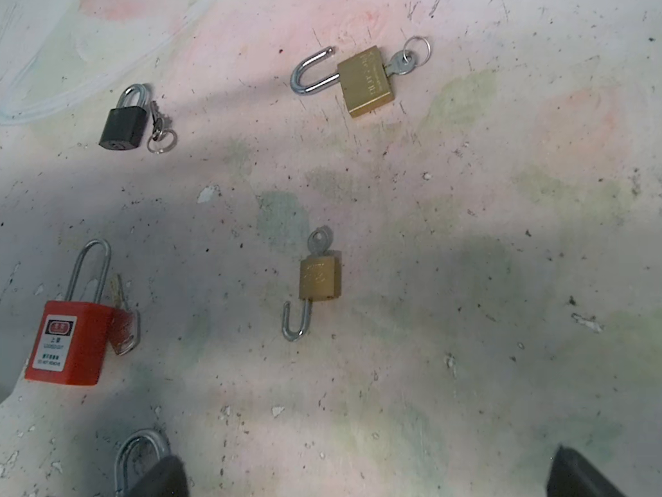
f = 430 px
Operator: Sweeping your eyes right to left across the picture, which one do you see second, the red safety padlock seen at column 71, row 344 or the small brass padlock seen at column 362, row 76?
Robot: the red safety padlock
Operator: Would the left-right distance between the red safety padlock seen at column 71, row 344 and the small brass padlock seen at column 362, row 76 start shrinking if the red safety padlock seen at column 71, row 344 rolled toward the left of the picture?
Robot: no
